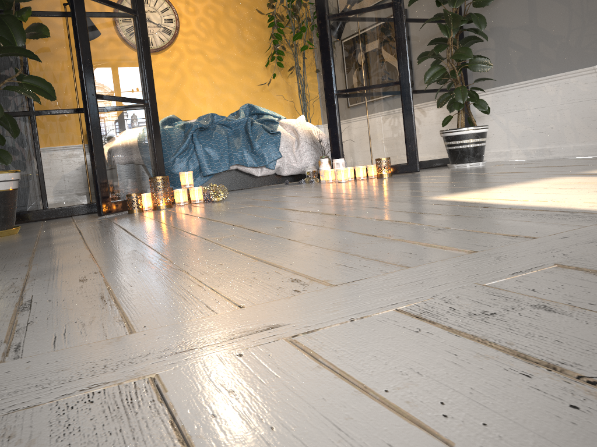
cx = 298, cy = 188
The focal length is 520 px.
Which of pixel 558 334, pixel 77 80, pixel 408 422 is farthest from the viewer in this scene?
pixel 77 80

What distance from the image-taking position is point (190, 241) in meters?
1.53

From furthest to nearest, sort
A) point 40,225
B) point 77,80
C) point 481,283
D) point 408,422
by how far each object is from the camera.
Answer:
point 77,80 → point 40,225 → point 481,283 → point 408,422

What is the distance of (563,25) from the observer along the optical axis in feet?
11.8

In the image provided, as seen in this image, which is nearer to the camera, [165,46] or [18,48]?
[18,48]

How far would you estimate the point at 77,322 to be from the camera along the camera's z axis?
0.79 metres

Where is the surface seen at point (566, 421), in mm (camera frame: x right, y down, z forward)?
(199, 173, 382)

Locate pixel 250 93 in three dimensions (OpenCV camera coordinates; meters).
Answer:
(-0.60, -1.18, 6.42)

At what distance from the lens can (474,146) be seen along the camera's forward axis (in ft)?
12.5

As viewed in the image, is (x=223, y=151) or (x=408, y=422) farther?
(x=223, y=151)

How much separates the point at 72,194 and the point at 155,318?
263 centimetres

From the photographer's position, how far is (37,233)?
229 centimetres

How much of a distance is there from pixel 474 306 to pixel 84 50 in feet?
8.64

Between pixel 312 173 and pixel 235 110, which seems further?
pixel 235 110

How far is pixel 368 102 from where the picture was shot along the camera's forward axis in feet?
12.4

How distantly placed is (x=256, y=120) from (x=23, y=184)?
1998 millimetres

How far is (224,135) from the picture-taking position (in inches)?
159

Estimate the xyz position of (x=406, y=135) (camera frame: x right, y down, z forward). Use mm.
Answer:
(770, -380, 3694)

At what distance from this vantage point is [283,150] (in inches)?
161

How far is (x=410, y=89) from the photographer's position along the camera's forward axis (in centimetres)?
366

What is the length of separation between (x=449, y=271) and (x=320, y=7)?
10.9ft

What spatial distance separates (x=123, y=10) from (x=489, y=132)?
2963 millimetres

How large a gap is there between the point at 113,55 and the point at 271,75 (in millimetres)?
3687
